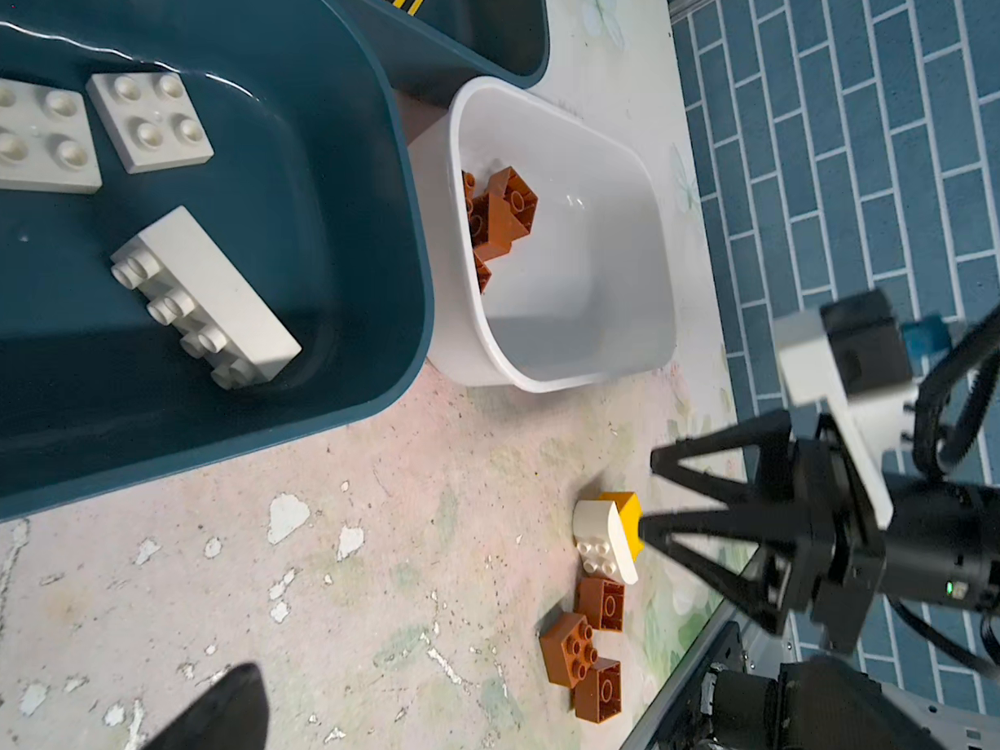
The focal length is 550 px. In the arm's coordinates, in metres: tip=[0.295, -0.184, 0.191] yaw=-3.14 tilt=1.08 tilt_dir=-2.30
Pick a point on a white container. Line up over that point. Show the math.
White container: at (566, 323)
Going straight down, the gripper lands at: (140, 595)
Gap right in the image ≈ 0.266 m
Gap up in the image ≈ 0.164 m
Image right, in the arm's axes = (cos(yaw), sin(yaw)) = (cos(-3.14), sin(-3.14)) = (-1.000, -0.002)
Image up, in the arm's axes = (-sin(yaw), cos(yaw)) = (0.002, -1.000)
Move = gap right * image right + gap up * image up = 0.266 * (-1.000, -0.002) + 0.164 * (0.002, -1.000) = (-0.266, -0.165) m
Goal = tip + move = (0.295, -0.184) + (-0.266, -0.165) = (0.029, -0.349) m
Distance to move = sqrt((-0.266)^2 + (-0.165)^2) = 0.313 m
Already lined up (within 0.02 m)? 0.313 >= 0.02, so no
